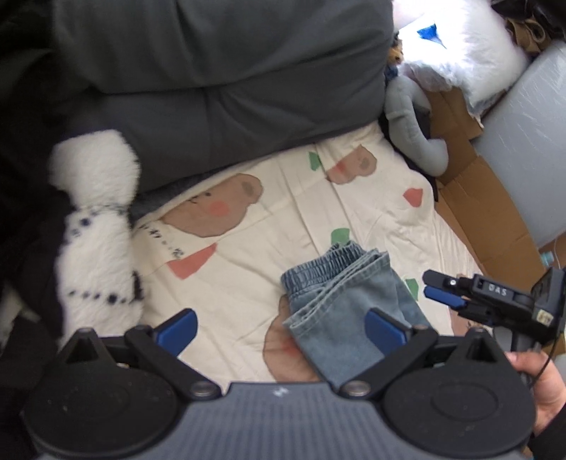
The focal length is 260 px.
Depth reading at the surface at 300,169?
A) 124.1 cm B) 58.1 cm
B

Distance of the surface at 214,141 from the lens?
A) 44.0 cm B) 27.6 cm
A

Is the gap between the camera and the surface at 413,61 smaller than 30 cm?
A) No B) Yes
A

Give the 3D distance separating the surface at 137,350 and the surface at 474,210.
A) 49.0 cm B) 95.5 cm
B

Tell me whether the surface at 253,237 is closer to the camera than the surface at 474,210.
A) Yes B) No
A

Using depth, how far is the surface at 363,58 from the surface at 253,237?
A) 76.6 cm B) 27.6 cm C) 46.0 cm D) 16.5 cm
C

